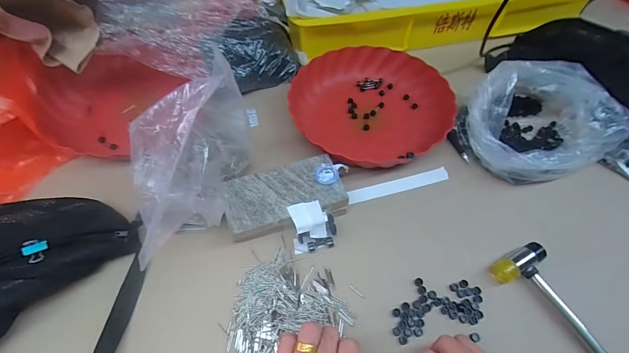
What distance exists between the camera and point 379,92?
1.795 ft

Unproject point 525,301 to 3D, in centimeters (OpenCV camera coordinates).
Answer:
(24.5, 14.5, 37.2)

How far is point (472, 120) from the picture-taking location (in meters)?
0.443

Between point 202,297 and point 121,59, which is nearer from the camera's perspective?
point 202,297

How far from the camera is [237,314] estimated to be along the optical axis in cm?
35.3

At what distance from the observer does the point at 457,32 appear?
605mm

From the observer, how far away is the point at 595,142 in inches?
17.00

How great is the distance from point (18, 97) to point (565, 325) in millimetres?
745

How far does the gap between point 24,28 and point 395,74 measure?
1.791 ft

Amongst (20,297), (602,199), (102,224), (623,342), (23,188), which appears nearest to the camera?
(20,297)

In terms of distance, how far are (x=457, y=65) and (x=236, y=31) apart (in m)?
0.401

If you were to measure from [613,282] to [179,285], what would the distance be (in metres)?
0.747

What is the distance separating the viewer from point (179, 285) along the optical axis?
37.2 centimetres

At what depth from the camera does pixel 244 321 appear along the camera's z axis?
350mm

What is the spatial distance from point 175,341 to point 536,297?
400 millimetres

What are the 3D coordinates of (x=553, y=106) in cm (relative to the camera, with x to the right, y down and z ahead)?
(38.3, -11.3, 51.4)

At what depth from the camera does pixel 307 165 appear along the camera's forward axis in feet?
1.393

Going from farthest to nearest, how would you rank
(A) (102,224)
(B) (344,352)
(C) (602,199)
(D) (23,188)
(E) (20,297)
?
(C) (602,199), (D) (23,188), (A) (102,224), (E) (20,297), (B) (344,352)

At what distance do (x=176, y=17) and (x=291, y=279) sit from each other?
42.3 cm

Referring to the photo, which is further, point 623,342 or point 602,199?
point 623,342

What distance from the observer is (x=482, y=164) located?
45.7 cm

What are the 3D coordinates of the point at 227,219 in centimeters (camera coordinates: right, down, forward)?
(-10.4, 5.2, 38.2)

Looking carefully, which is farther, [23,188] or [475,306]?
[23,188]
